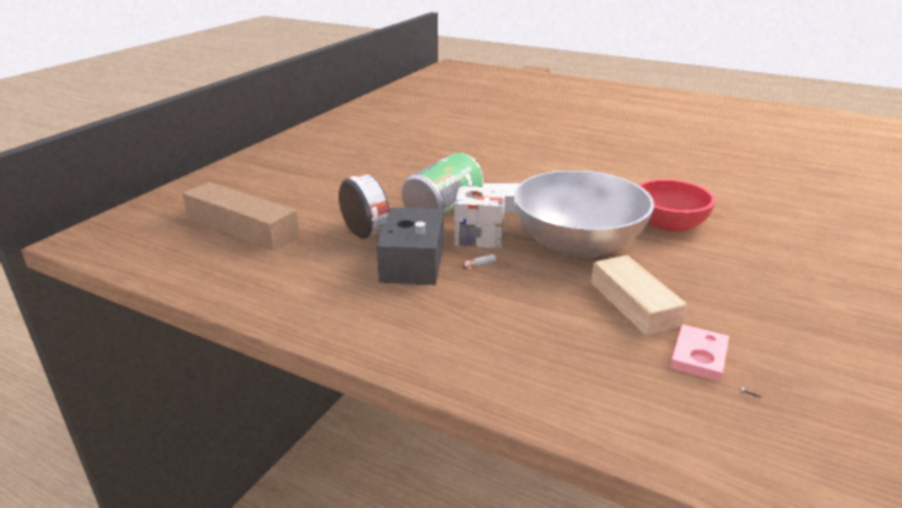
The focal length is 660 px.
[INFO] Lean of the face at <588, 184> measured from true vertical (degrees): 16°
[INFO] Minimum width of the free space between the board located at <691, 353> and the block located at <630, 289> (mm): 8 millimeters
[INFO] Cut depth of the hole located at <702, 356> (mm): 8 millimeters
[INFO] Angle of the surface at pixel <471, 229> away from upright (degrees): 0°
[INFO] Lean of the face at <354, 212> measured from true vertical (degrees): 0°
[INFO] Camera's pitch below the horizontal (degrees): 30°
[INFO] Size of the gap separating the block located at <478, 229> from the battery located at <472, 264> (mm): 32 millimeters
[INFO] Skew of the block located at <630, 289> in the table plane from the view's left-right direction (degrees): 69°
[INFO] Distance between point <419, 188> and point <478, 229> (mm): 109 millimeters
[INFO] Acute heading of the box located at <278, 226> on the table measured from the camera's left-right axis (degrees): 33°
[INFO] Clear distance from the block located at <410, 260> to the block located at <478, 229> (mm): 15 millimeters
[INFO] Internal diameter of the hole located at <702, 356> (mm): 24 millimeters
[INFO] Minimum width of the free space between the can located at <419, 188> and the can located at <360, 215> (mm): 51 millimeters
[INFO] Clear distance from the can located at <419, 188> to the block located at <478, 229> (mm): 14 millimeters
